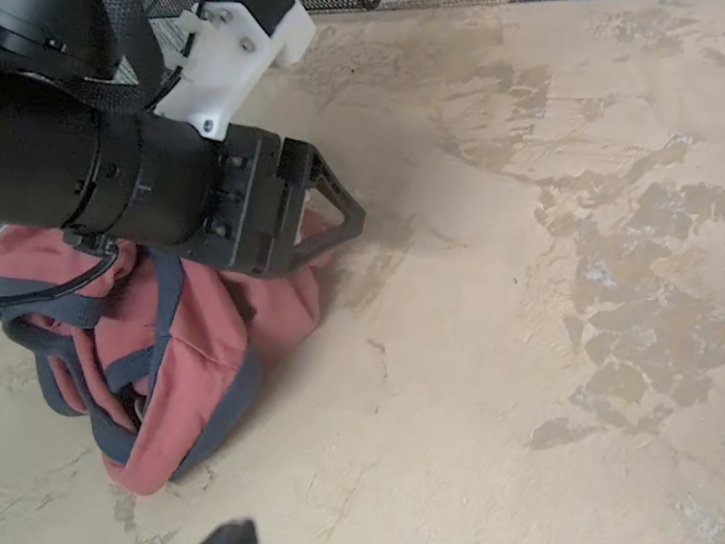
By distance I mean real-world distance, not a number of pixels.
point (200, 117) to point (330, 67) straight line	32.0 centimeters
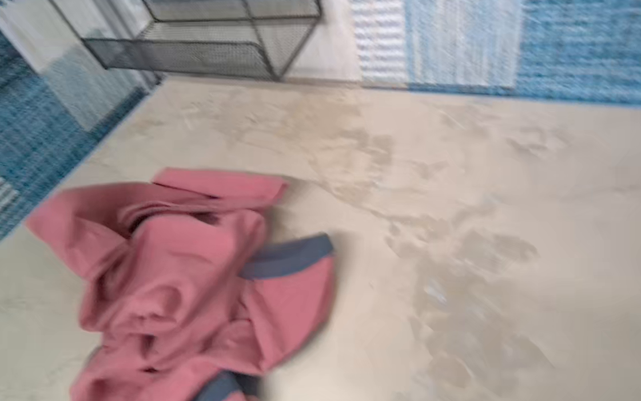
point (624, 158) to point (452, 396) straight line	25.8 centimeters
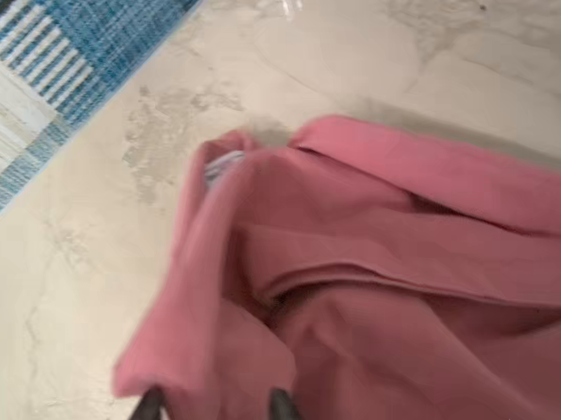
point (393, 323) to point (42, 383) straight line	25.4 centimeters
